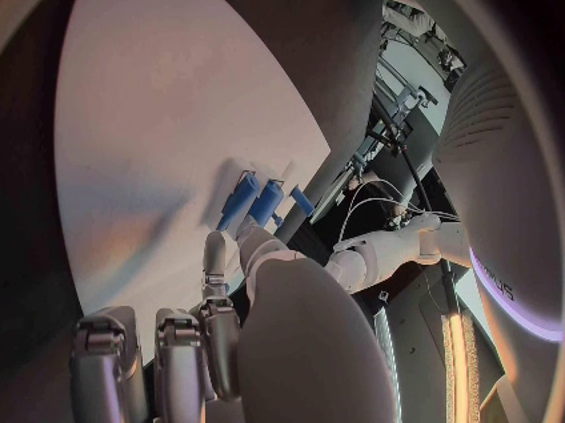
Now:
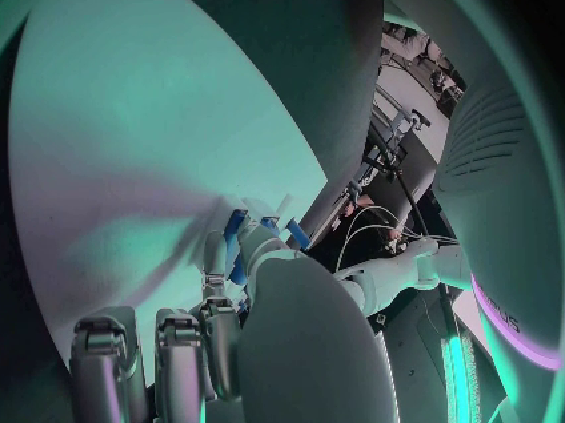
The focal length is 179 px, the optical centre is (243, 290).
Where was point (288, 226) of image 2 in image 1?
[292, 193]
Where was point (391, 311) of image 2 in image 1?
[393, 288]
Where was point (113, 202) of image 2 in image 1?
[141, 159]
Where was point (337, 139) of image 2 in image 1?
[340, 110]
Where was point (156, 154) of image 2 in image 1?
[179, 118]
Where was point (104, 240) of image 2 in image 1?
[130, 193]
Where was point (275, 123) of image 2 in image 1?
[280, 93]
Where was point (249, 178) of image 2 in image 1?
[257, 144]
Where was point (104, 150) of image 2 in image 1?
[137, 112]
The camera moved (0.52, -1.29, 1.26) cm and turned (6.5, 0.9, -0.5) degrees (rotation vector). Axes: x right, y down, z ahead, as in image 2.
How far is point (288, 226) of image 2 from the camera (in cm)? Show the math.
Match in image 1: (292, 193)
Lens distortion: too large to triangulate
Depth ≈ 25.6 cm
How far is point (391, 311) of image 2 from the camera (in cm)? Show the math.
Match in image 1: (393, 288)
Lens distortion: too large to triangulate
Depth ≈ 225.5 cm
